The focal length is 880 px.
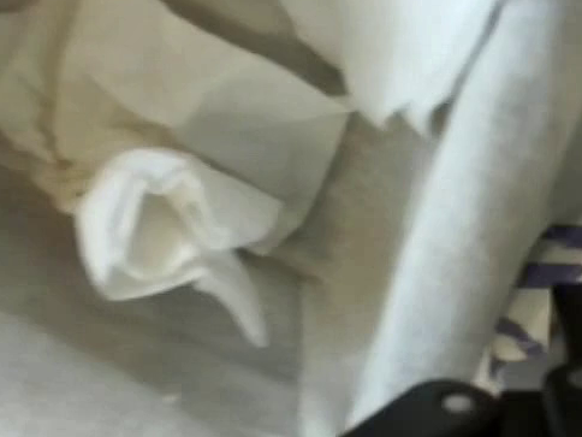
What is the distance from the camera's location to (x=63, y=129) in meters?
0.204

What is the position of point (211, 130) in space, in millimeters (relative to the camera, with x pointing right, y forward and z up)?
(-17, 202, 19)

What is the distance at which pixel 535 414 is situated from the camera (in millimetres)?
122

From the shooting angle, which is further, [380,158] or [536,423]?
[380,158]

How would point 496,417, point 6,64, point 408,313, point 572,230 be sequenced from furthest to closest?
1. point 6,64
2. point 572,230
3. point 408,313
4. point 496,417

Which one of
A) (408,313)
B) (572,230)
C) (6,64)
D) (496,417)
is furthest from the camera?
(6,64)

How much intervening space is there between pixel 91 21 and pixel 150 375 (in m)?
0.076

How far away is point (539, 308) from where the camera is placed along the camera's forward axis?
18.6cm

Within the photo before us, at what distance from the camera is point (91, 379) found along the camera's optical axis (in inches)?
7.10

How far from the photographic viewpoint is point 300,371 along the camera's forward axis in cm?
19.3

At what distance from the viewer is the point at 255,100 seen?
19.8 centimetres

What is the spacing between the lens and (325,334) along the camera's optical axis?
206mm

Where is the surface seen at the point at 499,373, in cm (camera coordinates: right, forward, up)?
(4.6, 19.0, -3.4)

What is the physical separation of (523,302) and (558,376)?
0.064 m

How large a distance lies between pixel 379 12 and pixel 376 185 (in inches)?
1.88

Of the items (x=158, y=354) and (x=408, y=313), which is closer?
(x=408, y=313)

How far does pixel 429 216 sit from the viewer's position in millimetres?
146

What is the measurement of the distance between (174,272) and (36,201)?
0.063 metres

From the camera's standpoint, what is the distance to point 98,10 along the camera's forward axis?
0.200 m

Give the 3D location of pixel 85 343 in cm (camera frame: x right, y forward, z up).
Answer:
(-4.0, 18.8, -2.6)

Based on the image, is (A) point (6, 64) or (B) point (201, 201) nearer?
(B) point (201, 201)

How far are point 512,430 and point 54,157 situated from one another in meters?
0.128
